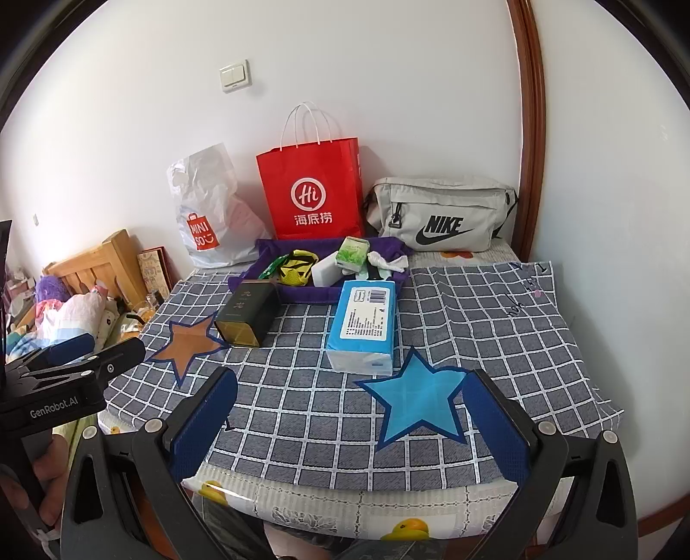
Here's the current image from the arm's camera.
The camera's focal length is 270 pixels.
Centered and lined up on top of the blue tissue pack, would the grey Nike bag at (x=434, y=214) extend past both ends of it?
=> yes
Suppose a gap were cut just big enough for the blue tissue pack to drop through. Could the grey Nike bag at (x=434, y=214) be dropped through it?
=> no
